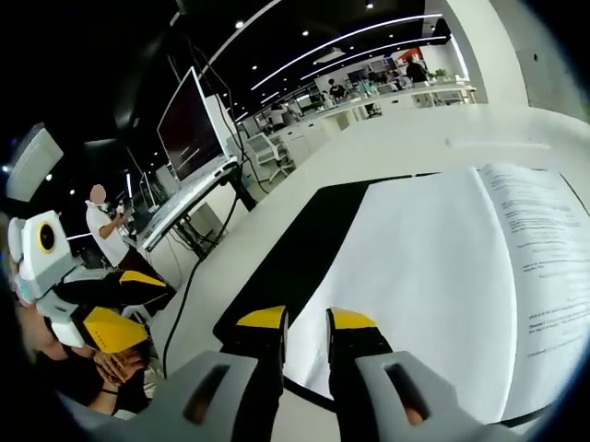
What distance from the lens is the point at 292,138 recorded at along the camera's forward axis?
8.820 feet

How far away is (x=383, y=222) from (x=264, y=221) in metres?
0.240

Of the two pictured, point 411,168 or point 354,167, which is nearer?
point 411,168

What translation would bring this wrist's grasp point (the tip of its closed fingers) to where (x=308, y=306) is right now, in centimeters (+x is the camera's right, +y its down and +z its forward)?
(0.1, 1.6, 5.0)

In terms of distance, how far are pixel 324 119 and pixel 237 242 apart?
2.429m

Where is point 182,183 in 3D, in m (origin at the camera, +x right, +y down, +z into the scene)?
(-0.406, -0.140, 0.556)

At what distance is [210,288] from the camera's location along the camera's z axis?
0.276 metres

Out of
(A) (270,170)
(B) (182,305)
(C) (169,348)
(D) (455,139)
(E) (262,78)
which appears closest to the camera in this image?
(C) (169,348)

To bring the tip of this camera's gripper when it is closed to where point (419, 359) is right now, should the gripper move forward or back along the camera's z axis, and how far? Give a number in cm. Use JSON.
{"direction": "back", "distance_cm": 3.8}

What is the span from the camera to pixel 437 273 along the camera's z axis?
0.130 m

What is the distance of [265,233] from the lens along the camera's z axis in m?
0.340

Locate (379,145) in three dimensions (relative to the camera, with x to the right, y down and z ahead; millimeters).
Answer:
(201, -213, 459)

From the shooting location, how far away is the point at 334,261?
20.9 centimetres

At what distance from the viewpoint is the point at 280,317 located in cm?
9.2

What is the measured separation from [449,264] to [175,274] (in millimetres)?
1871

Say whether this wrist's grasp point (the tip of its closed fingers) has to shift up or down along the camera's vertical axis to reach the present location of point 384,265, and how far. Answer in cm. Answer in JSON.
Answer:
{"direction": "up", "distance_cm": 2.3}

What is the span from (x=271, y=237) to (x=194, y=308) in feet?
0.577

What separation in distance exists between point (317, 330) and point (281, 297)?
0.063 m

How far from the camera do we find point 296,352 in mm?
139

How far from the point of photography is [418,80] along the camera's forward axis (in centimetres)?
271.8

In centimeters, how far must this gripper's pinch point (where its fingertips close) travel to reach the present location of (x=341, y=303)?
4.7

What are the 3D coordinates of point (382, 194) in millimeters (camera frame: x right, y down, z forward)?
(116, -45, 269)

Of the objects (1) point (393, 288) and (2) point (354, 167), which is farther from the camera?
(2) point (354, 167)

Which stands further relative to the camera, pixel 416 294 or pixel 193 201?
pixel 193 201

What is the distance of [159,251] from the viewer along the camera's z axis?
1.366m

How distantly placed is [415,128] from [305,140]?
231.8 cm

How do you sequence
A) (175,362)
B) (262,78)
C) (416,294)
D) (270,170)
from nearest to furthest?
(416,294) < (175,362) < (270,170) < (262,78)
